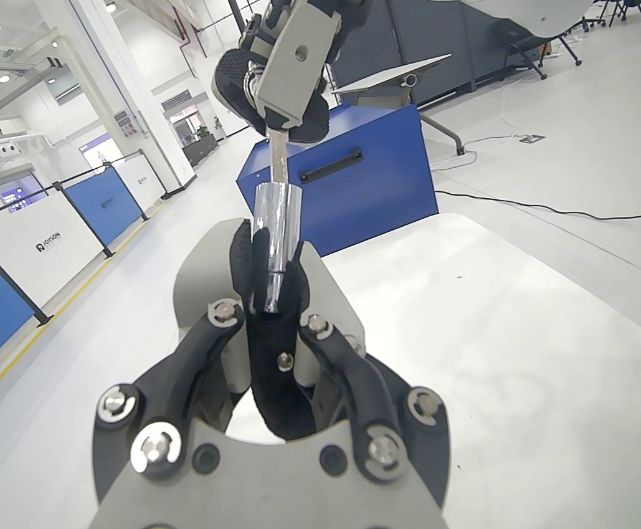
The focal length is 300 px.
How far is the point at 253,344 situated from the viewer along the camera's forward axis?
0.352 feet

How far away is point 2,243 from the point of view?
2.369m

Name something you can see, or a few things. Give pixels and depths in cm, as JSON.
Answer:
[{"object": "chrome cylinder", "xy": [275, 225], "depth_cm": 11.3}]

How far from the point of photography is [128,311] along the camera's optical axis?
2191 millimetres

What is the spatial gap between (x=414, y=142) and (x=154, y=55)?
7.980m

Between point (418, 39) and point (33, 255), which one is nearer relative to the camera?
point (33, 255)

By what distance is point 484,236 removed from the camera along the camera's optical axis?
53.9cm

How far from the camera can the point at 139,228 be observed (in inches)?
181.88

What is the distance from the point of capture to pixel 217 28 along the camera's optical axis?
6192 mm

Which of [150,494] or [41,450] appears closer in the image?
[150,494]

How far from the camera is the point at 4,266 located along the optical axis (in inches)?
92.46

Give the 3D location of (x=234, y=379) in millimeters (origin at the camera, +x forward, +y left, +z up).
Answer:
(90, 26, -36)

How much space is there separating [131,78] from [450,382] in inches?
242.73

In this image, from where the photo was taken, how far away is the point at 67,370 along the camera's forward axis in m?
1.760

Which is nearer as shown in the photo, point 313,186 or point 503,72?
point 313,186

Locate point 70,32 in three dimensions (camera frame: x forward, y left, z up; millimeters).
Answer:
(3503, 3623, 3420)

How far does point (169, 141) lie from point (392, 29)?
14.296ft

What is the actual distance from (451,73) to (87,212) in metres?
5.088
